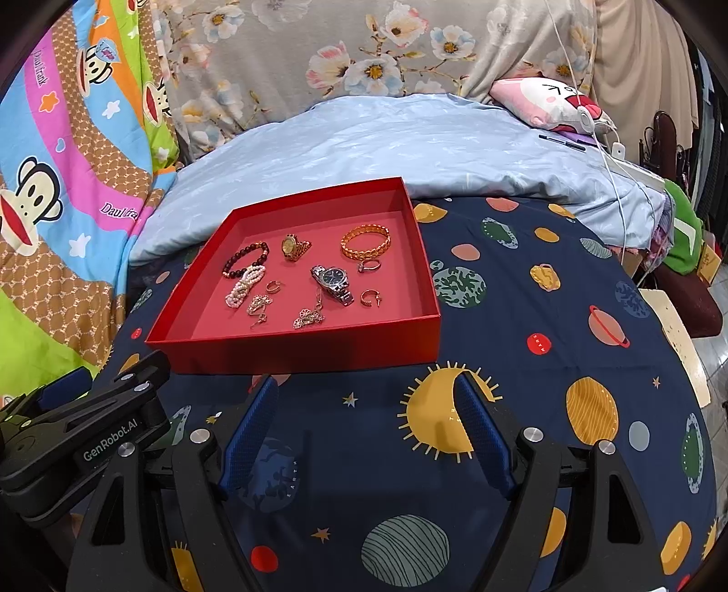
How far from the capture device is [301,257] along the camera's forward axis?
317 millimetres

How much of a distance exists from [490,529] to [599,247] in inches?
13.16

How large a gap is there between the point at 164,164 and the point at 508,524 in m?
1.109

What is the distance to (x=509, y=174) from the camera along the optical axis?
0.345 m

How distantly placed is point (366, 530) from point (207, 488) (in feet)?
0.392

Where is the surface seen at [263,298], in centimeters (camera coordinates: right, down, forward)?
(-10.5, -0.9, 27.6)

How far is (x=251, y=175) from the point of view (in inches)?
19.53

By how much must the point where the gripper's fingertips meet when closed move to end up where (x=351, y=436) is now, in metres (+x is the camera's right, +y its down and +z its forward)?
(-0.010, 0.047, 0.038)

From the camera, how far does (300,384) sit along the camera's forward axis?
0.199m

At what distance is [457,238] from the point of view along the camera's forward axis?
0.295 metres

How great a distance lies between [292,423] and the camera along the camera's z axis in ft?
0.587

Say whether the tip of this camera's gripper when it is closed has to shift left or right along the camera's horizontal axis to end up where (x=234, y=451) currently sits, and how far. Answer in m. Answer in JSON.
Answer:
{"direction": "left", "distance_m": 0.039}

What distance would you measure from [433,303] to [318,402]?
103 mm

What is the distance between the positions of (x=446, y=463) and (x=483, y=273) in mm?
176

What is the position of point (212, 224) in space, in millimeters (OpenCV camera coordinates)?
(-232, -124, 370)

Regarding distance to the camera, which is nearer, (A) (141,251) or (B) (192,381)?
(B) (192,381)

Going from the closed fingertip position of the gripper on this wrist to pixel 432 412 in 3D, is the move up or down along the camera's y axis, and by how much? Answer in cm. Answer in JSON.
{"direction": "down", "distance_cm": 3.2}

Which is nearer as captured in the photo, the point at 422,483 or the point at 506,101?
the point at 422,483

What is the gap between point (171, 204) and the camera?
480 millimetres

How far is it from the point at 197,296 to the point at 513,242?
354 mm

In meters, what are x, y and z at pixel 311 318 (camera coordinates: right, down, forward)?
(-0.047, 0.010, 0.243)

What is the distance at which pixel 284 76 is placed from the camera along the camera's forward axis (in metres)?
0.759

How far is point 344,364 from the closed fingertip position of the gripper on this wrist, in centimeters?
6.7

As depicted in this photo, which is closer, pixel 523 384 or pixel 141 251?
pixel 523 384

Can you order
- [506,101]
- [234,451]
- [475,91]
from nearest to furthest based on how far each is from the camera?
[234,451] < [506,101] < [475,91]

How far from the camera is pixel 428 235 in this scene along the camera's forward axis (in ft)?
1.005

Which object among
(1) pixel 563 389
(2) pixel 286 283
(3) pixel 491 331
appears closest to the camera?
(1) pixel 563 389
